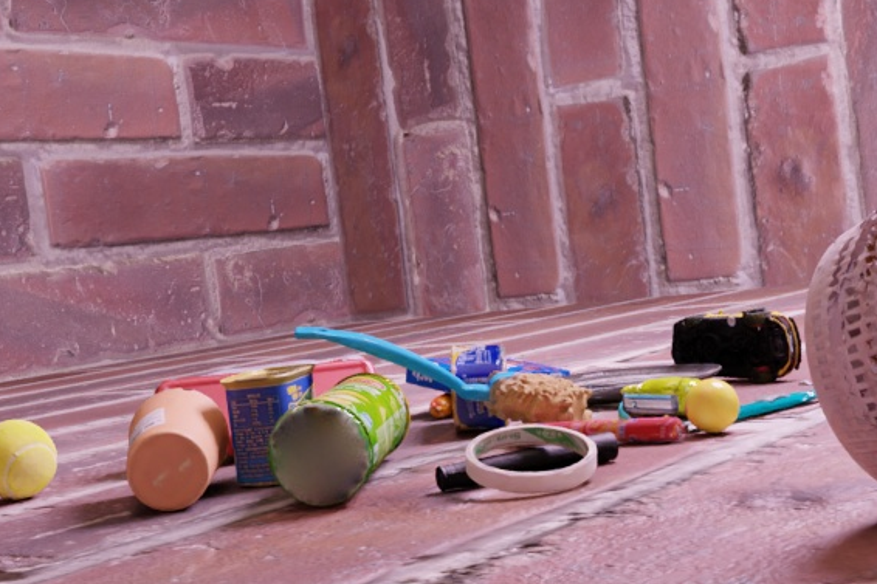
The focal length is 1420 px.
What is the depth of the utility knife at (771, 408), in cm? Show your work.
Opposite edges: (736, 414), (815, 393)
Physical span across the view ≈ 6.5 cm
Span in the image = √((815 − 736)² + (414 − 393)²) = 82 px
Distance = focal length × physical span ÷ span in the image = 1420 × 6.5 ÷ 82 = 112.6 cm
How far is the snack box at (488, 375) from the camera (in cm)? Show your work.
Opposite edges: (407, 383), (552, 365)
Physical span across the view ≈ 14.8 cm
Span in the image = √((552 − 407)² + (383 − 365)²) = 146 px
Distance = focal length × physical span ÷ span in the image = 1420 × 14.8 ÷ 146 = 143.9 cm
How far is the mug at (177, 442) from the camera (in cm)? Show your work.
Opposite edges: (177, 388), (177, 511)
Physical span across the view ≈ 9.1 cm
Span in the image = 511 − 388 = 123 px
Distance = focal length × physical span ÷ span in the image = 1420 × 9.1 ÷ 123 = 105.1 cm
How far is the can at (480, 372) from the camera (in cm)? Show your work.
Opposite edges: (475, 345), (483, 431)
Physical span across the view ≈ 7.6 cm
Span in the image = √((483 − 475)² + (431 − 345)²) = 86 px
Distance = focal length × physical span ÷ span in the image = 1420 × 7.6 ÷ 86 = 125.5 cm
